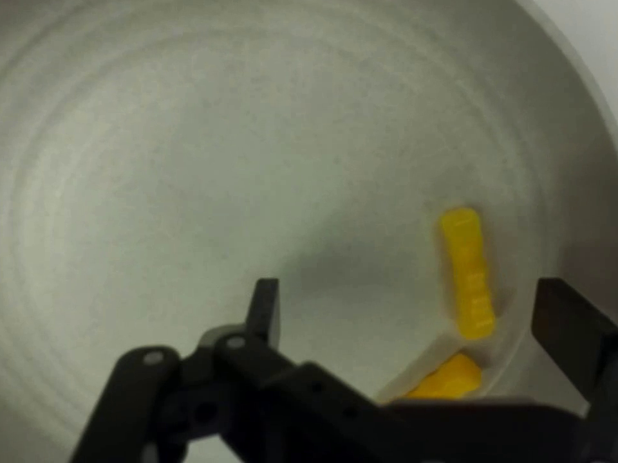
- is the camera less than 0.08 meters away from pixel (177, 437)
(Y/N)
- N
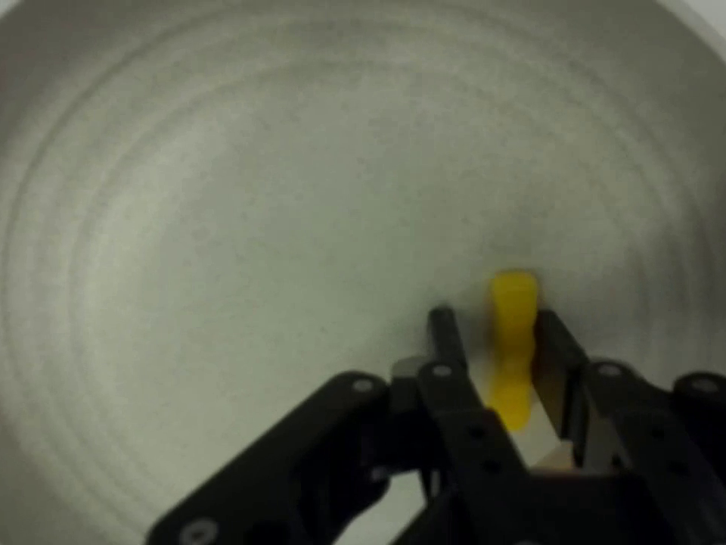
- is the camera less than 0.2 meters away from pixel (373, 499)
(Y/N)
- Y
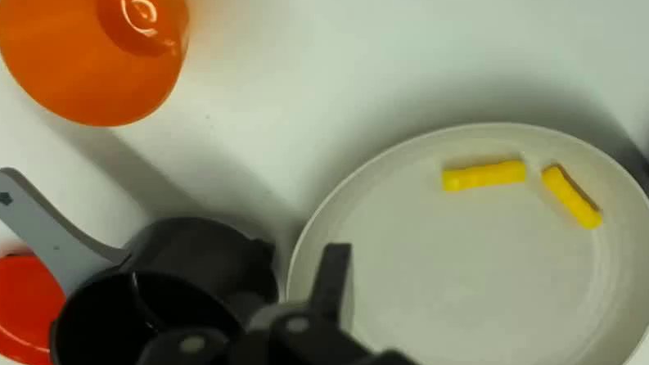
- is the camera less than 0.3 meters away from pixel (32, 349)
(Y/N)
- N
